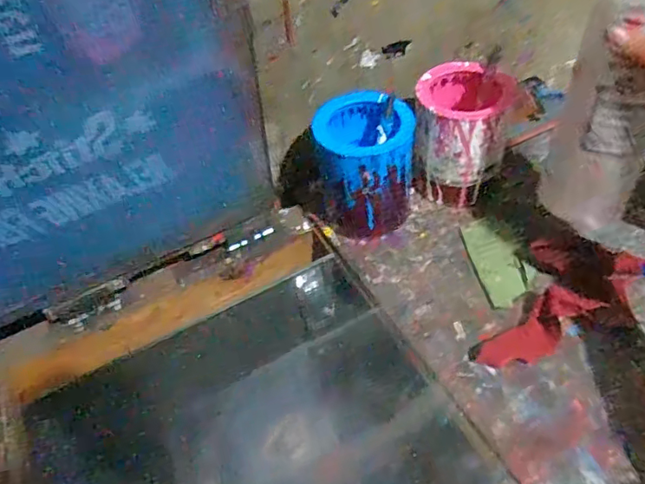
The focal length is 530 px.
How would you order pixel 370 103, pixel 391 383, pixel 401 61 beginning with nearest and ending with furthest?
pixel 391 383 → pixel 370 103 → pixel 401 61

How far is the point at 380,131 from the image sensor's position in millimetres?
609

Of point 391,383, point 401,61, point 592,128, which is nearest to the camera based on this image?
point 592,128

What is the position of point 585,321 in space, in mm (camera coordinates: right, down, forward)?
(269, 81, 544)

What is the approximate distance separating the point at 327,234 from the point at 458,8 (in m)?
0.335

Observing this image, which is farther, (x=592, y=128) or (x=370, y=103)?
(x=370, y=103)

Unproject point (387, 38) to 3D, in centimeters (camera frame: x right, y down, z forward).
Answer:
(8.1, -25.1, 65.7)

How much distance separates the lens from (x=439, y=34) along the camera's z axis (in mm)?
688

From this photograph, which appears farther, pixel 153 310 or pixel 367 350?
pixel 153 310

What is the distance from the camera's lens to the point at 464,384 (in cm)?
51.9

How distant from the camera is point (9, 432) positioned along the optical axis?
54.2 centimetres

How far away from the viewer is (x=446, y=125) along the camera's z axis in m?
0.584

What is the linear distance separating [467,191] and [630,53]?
259 mm

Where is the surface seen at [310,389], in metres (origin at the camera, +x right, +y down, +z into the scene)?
(-0.012, 0.149, 0.539)

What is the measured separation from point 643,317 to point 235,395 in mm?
424

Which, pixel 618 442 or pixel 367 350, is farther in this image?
pixel 367 350

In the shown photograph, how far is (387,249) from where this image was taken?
0.639 meters

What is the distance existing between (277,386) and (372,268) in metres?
0.175

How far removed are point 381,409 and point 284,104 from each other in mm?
372

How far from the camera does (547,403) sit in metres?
0.499

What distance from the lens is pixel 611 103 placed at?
17.49 inches

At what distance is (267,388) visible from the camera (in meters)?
0.539

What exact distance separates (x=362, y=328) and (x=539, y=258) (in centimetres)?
21.1
